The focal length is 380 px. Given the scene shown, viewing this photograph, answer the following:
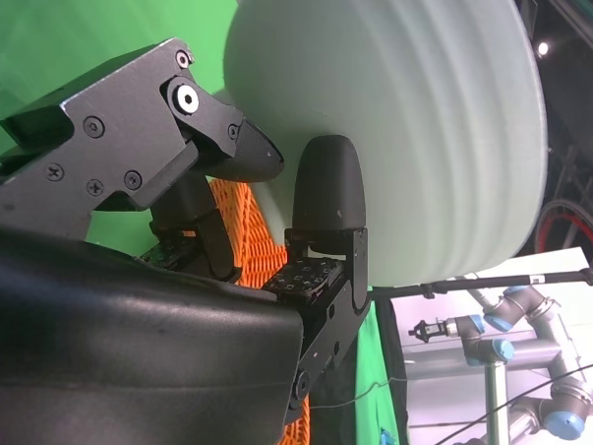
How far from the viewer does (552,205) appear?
15.589ft

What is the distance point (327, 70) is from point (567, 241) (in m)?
5.70

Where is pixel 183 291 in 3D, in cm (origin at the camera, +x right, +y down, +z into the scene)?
(-2.0, 1.2, 6.7)

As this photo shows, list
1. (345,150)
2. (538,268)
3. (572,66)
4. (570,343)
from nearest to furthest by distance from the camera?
(345,150) → (570,343) → (538,268) → (572,66)

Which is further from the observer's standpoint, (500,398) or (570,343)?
(570,343)

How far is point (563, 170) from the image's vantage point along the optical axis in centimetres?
429.7

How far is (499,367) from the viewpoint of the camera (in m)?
1.27

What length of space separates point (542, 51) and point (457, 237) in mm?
4995

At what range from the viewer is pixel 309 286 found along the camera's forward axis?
4.50 inches

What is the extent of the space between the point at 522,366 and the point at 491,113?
170.0 cm

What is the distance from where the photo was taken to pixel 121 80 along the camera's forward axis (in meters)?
0.08

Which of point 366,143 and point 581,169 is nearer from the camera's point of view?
point 366,143

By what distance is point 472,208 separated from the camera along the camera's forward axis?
0.15 m

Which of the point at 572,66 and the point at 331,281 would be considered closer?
the point at 331,281

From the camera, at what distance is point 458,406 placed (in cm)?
166.0

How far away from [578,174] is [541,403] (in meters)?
3.59

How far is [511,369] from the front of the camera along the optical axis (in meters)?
1.50

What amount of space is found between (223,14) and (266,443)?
721 millimetres

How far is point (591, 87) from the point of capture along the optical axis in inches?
133.39

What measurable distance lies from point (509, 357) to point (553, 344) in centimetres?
32.7

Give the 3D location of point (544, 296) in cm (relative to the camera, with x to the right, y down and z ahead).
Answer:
(104.5, 31.4, 156.3)

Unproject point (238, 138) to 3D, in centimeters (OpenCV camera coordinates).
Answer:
(-1.7, -2.4, 11.1)

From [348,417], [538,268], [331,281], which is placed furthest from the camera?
[538,268]
